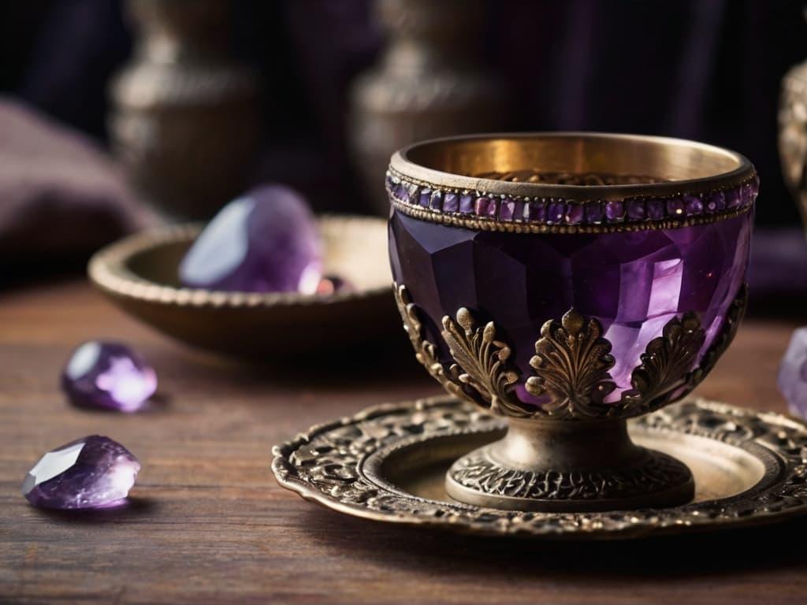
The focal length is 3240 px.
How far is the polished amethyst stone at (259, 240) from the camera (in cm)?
88.3
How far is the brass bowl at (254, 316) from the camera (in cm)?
84.5
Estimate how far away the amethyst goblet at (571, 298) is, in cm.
70.7
